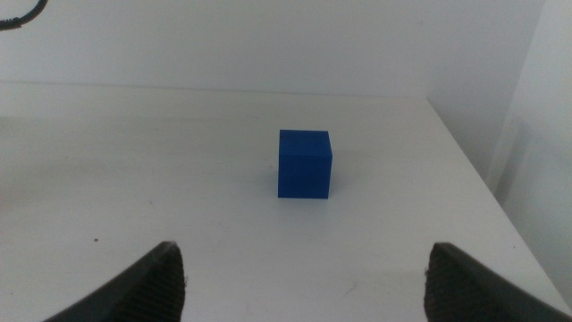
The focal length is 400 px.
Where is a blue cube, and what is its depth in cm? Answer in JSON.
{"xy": [305, 153], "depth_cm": 37.7}
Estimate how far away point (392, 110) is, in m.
0.600
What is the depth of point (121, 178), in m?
0.425
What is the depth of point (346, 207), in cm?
39.3
